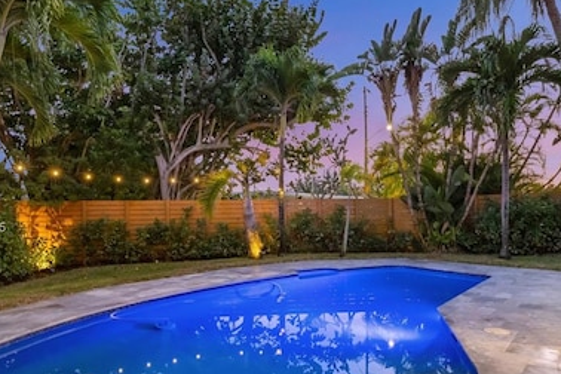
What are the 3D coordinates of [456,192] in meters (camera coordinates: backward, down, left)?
(-13.02, 0.20, -5.43)

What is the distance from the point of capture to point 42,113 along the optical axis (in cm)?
911

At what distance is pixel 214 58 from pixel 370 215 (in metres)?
7.96

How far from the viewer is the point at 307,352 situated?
529 centimetres

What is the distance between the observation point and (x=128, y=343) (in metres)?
5.70

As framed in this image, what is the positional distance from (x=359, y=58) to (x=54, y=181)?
31.4 feet

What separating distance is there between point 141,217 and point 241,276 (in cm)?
470

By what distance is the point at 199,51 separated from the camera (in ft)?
52.7

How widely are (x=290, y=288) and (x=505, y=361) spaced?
5.64 meters

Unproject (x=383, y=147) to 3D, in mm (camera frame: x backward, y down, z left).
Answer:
(-17483, -1534, -4230)

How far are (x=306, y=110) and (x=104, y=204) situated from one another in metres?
6.57

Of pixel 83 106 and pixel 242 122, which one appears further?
pixel 242 122

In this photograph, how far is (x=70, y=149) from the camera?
14720 millimetres

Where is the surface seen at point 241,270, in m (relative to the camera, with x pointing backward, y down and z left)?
(-10.60, 2.14, 0.97)

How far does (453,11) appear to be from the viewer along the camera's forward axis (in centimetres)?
1199

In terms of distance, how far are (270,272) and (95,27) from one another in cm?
613

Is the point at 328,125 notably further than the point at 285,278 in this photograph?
Yes

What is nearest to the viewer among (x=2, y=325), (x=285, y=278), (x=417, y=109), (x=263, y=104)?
(x=2, y=325)

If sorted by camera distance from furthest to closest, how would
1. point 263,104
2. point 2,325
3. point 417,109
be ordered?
point 263,104
point 417,109
point 2,325

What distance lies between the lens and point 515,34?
1062 cm

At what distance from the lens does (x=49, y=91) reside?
995cm

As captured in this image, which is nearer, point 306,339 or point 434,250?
point 306,339

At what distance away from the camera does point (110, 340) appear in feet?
19.1
